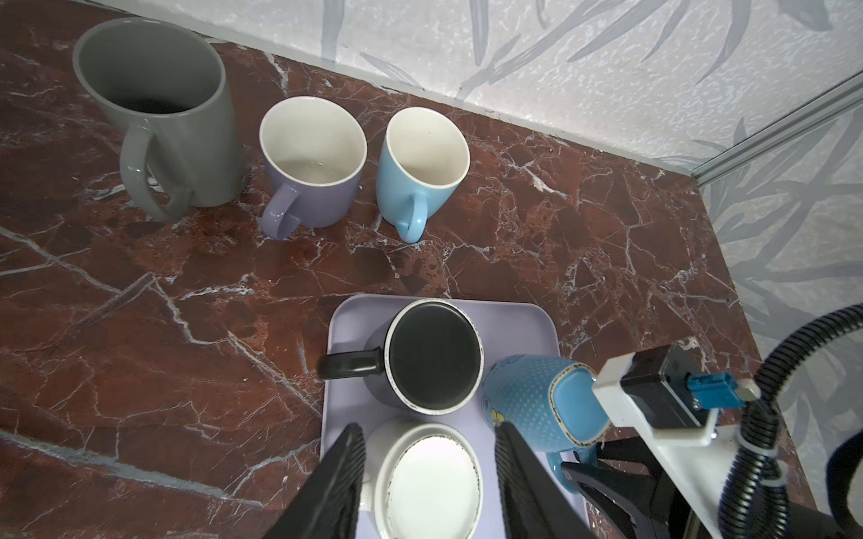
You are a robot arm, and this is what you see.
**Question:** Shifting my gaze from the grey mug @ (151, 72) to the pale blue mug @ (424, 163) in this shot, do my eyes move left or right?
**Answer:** right

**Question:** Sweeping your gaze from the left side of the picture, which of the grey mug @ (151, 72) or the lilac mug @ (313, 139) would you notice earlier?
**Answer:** the grey mug

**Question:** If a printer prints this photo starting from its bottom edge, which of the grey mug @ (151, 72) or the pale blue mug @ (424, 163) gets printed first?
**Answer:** the pale blue mug

